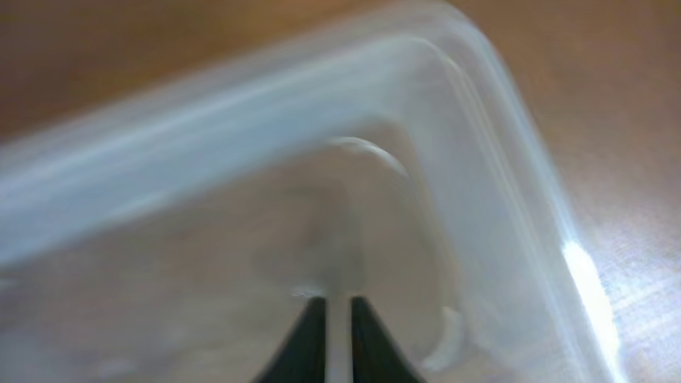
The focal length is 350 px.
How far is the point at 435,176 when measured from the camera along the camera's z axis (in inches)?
8.59

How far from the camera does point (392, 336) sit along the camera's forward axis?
21.4 centimetres

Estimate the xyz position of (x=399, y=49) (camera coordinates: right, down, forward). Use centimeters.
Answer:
(3.7, -9.1, 22.0)

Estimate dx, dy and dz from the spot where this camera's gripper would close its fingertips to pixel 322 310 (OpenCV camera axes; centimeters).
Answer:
(-1.0, 3.9, 11.7)

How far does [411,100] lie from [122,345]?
234mm

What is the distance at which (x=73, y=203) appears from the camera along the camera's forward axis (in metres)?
0.211

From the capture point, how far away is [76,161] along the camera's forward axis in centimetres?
21.1

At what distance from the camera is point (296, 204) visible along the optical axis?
215mm

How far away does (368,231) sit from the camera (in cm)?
21.6

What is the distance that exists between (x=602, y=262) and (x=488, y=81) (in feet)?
0.451

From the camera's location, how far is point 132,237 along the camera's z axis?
0.693ft

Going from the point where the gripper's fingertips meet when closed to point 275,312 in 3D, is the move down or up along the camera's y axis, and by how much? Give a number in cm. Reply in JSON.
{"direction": "down", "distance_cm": 4.0}

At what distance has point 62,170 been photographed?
0.211 m

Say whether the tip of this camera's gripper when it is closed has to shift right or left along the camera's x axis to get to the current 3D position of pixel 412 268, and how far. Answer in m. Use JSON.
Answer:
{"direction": "right", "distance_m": 0.045}

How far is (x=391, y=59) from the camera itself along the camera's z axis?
22.0 centimetres

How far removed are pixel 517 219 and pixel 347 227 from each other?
0.109 meters

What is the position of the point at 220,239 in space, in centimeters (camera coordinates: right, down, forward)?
(-7.4, 2.9, 21.3)

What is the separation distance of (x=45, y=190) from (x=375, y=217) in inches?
8.03

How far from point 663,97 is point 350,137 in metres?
0.208

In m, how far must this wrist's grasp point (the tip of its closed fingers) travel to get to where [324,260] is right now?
0.120

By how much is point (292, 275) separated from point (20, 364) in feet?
0.561

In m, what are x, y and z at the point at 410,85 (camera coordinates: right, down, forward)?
(0.044, -0.068, 0.220)
